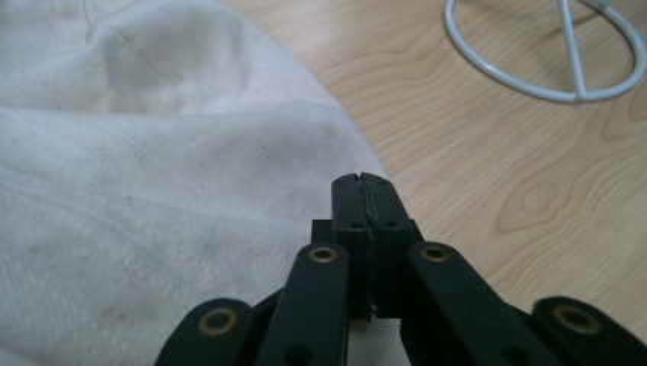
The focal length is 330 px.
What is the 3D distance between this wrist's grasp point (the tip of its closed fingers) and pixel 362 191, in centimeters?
1.0

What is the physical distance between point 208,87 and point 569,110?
0.213 meters

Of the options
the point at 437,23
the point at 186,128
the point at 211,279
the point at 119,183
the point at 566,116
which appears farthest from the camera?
the point at 437,23

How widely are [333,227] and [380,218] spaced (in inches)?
0.48

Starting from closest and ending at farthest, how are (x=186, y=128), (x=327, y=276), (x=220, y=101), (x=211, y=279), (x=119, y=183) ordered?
1. (x=327, y=276)
2. (x=211, y=279)
3. (x=119, y=183)
4. (x=186, y=128)
5. (x=220, y=101)

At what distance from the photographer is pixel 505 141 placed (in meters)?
0.183

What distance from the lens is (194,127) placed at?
0.154 meters

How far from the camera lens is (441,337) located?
0.056 meters

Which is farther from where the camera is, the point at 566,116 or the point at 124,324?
the point at 566,116

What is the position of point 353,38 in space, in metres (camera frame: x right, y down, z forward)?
(0.020, -0.096, 0.220)

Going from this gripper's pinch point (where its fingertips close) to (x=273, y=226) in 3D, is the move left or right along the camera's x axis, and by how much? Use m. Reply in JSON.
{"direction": "left", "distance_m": 0.030}

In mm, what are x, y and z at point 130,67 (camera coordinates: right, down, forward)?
(-102, -61, 174)

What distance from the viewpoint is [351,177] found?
0.118 meters

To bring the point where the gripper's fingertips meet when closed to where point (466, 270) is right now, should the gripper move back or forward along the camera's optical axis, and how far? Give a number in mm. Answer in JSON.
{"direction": "back", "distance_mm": 48}

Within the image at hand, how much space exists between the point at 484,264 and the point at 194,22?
19.4 cm

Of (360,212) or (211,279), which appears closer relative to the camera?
(360,212)

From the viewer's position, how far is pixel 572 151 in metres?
0.183

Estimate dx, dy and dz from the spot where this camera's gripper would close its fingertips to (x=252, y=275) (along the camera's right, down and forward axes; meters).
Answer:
(-0.035, 0.025, 0.003)

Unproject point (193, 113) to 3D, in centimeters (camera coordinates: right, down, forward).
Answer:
(-6.8, -3.6, 17.3)

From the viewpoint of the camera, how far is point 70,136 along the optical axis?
13.9cm

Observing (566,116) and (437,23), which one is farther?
(437,23)

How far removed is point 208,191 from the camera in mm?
139

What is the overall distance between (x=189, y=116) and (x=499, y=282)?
0.161 metres

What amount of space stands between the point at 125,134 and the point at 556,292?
0.654ft

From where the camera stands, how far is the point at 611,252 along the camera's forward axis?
153 millimetres

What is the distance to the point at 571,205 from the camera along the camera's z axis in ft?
0.542

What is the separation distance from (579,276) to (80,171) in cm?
21.6
